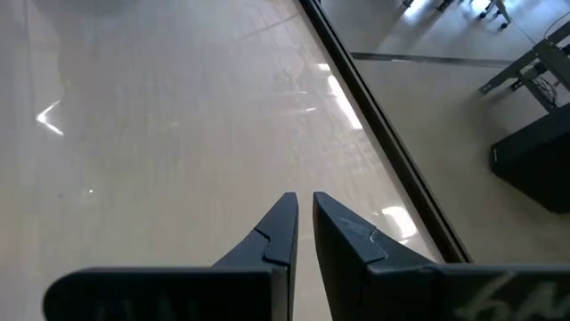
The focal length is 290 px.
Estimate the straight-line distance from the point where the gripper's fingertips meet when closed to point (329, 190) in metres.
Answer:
0.215

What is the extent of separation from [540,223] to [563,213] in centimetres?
25.8

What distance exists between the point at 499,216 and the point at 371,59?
4.177 feet

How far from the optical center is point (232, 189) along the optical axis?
27.7 cm

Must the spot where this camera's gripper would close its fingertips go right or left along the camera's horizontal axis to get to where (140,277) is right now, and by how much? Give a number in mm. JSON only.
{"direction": "left", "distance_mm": 28}

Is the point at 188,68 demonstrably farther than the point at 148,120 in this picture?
Yes

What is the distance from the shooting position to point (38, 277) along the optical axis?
192 mm

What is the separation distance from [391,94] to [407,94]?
6.14 inches

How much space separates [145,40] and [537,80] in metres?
3.005

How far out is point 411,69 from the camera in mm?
2172

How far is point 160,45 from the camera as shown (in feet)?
1.091

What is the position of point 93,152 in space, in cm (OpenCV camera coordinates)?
(-16.2, -0.5, 24.6)

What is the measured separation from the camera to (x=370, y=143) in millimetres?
383

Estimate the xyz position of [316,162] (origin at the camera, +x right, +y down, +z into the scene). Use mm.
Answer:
(38, 6, 332)

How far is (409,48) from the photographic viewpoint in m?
2.338

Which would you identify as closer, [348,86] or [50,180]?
[50,180]

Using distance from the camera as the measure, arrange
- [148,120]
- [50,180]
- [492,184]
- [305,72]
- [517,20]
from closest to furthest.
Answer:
[50,180] < [148,120] < [305,72] < [492,184] < [517,20]

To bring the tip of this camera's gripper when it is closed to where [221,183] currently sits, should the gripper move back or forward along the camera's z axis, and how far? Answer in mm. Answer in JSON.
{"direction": "forward", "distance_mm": 167}

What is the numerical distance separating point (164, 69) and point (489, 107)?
270.7 centimetres

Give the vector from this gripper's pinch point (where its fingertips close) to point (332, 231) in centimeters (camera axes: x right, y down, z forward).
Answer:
(0.3, 0.2, -2.9)

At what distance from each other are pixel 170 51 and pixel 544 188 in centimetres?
234.0

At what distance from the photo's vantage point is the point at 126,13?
0.336 m

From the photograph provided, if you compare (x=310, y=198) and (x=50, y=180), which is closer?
(x=50, y=180)

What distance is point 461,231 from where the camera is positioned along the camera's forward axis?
1504mm

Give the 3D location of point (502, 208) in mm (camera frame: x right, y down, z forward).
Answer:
(1328, 305, 1730)

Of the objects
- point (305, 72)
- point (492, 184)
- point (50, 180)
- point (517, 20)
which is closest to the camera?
point (50, 180)

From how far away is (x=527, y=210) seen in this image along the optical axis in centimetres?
181.2
